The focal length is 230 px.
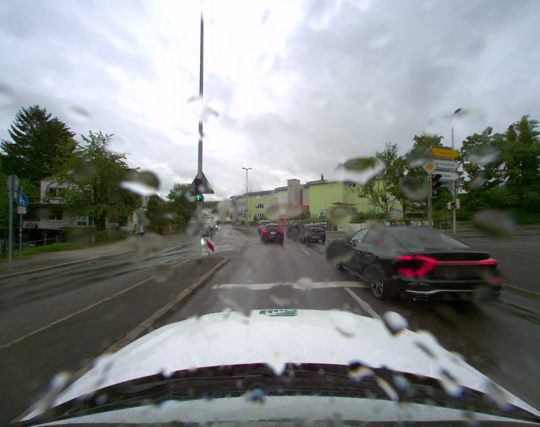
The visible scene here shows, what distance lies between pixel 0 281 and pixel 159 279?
5227 mm

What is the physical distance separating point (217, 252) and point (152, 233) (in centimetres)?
2322

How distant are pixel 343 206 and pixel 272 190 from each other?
83.8 feet

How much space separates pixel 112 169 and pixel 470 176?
48.5 m

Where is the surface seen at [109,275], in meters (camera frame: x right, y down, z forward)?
(-5.10, 1.94, 7.49)

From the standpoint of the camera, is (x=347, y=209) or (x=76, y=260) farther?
(x=347, y=209)

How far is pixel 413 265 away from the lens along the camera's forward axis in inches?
140

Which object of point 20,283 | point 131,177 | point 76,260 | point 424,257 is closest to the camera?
point 424,257

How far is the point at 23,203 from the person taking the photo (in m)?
11.1

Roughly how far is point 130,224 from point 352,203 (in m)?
44.3

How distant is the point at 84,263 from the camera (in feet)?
33.0

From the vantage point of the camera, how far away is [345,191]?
54689mm

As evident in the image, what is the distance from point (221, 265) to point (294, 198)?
169ft

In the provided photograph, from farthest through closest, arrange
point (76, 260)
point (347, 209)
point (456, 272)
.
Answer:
point (347, 209) → point (76, 260) → point (456, 272)

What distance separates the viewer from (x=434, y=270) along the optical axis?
3.49 meters

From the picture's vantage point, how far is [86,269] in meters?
8.75

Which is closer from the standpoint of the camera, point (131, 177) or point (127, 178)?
point (127, 178)

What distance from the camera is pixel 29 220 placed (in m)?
29.3

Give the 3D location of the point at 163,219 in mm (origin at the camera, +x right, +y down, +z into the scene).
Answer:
(-14145, 749, 31397)

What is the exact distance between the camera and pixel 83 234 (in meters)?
29.5

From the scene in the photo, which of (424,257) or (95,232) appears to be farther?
(95,232)

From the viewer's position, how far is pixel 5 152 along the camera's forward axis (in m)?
10.5

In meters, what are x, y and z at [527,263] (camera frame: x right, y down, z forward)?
(7.85, 1.51, 6.90)
